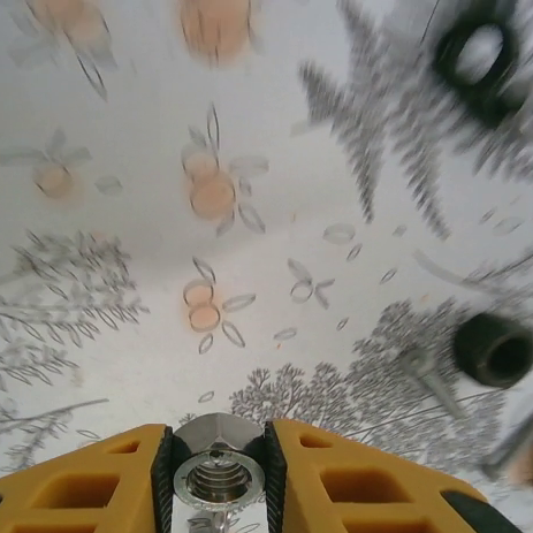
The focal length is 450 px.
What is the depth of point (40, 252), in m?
0.124
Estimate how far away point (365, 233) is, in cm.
14.0
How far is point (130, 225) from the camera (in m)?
0.126
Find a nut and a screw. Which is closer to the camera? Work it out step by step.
Nut: pixel (219, 446), depth ≈ 8.9 cm
Screw: pixel (497, 461), depth ≈ 18.3 cm
Depths: 8.9 < 18.3
Closer to the camera: nut
